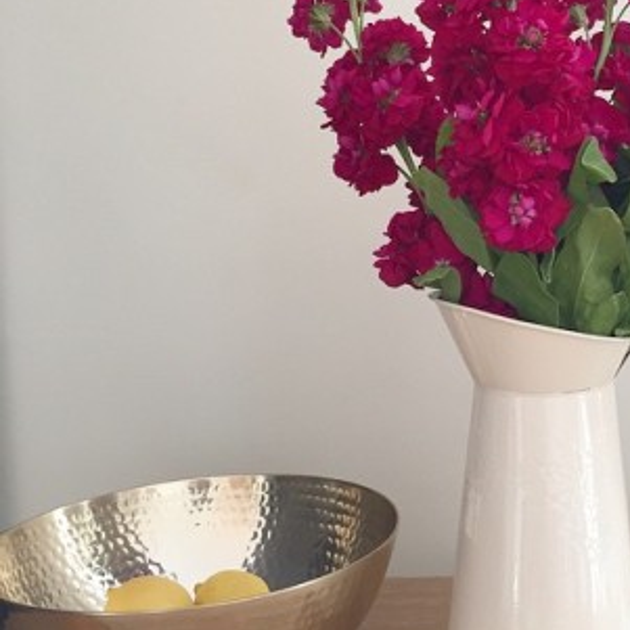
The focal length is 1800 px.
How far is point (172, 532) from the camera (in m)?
1.20
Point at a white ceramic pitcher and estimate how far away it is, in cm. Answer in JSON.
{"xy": [551, 541], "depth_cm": 102.5}
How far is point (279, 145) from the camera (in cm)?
131.6
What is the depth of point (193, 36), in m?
1.31
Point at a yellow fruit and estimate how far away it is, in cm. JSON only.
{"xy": [147, 595], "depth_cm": 105.2}
